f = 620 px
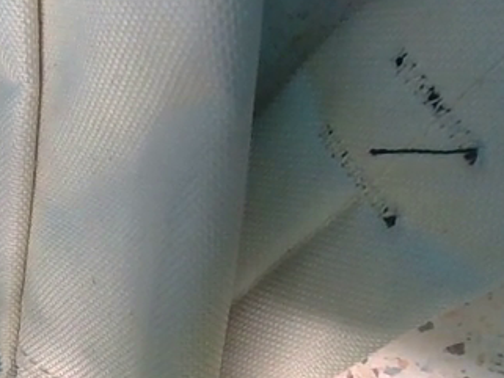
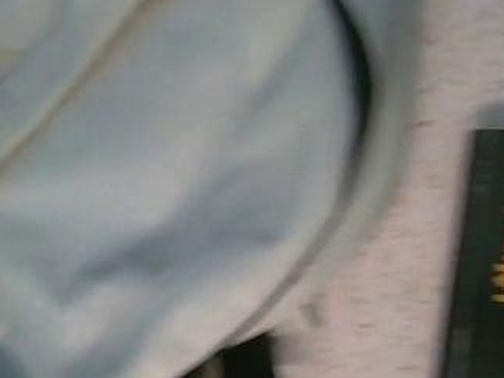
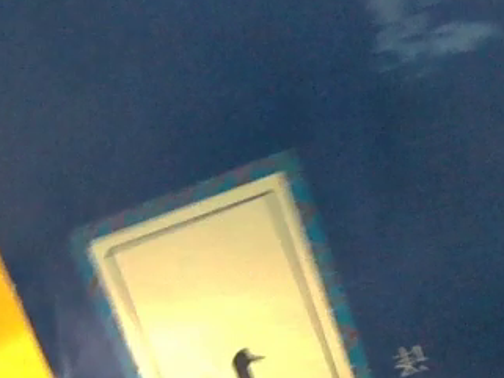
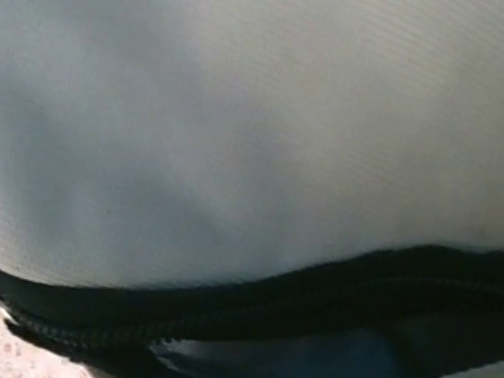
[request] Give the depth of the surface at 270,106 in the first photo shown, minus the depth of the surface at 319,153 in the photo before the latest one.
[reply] 25 mm
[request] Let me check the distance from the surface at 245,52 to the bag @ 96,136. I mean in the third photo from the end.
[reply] 84 mm
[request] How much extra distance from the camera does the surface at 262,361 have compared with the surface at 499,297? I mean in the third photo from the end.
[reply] 34 mm
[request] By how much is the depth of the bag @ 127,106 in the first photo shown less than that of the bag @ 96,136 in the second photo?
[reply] 202 mm
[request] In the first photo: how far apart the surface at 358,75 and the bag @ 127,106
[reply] 37 mm
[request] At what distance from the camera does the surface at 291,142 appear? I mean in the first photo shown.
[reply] 106 mm
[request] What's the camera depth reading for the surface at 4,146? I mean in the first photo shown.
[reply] 109 mm
